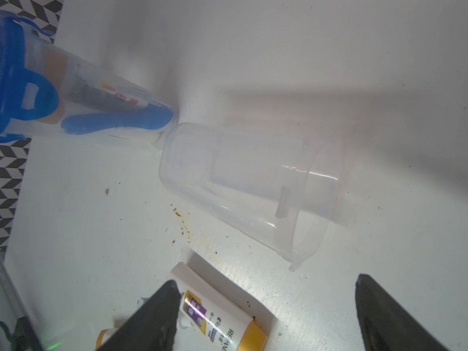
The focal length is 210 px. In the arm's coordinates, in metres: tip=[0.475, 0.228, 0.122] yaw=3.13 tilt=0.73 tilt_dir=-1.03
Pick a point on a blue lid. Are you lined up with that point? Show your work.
Blue lid: at (2, 77)
Going straight down, the gripper lands at: (307, 247)
Error right in the image ≈ -0.164 m
Error up in the image ≈ 0.110 m
Image right, in the arm's axes = (cos(yaw), sin(yaw)) = (cos(3.13), sin(3.13)) = (-1.000, 0.012)
Image up, in the arm's axes = (-sin(yaw), cos(yaw)) = (-0.012, -1.000)
Move = error right × image right + error up × image up = -0.164 × (-1.000, 0.012) + 0.110 × (-0.012, -1.000) = (0.163, -0.112) m
Goal = tip + move = (0.475, 0.228) + (0.163, -0.112) = (0.638, 0.116) m
Distance to move = √(0.163² + (-0.112)²) = 0.198 m
Lined up (within 0.02 m)? 0.198 ≥ 0.02, so no
